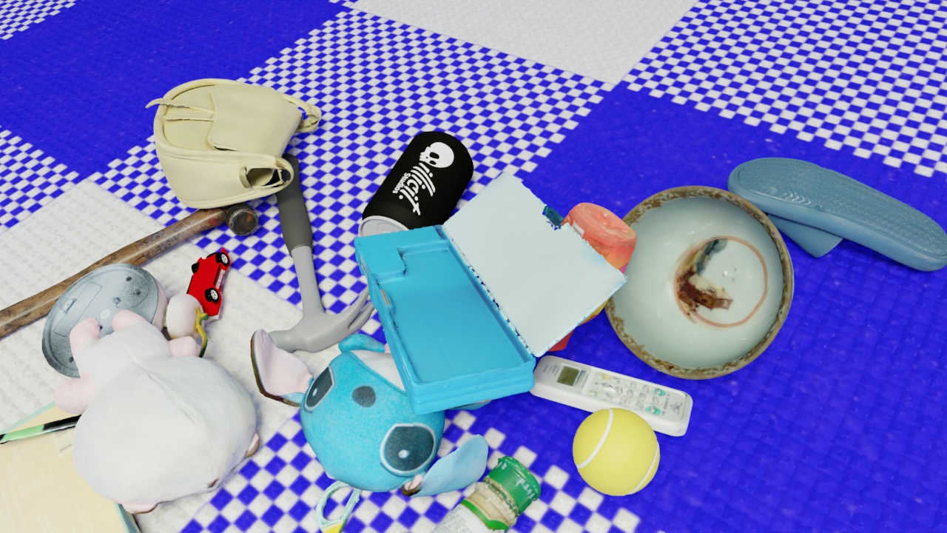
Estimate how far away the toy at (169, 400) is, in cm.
56.0
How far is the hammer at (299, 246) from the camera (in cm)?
74.7
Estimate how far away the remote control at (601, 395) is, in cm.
57.4
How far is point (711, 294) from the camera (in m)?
0.542
